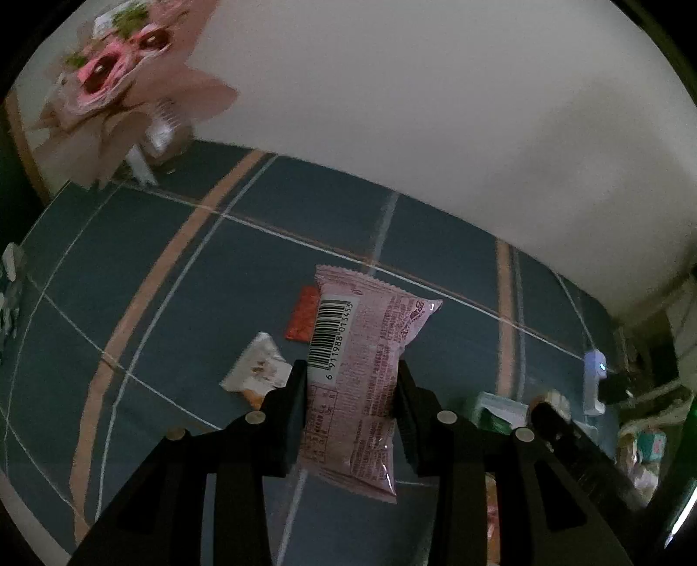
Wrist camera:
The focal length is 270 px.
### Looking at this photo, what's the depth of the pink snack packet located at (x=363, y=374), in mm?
101

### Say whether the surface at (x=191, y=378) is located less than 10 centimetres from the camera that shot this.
no

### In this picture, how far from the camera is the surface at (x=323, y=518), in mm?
188

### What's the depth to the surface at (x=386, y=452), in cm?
9.5

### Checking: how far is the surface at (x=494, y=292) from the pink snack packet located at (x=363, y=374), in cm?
32.4

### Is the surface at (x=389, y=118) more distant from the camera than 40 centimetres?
no

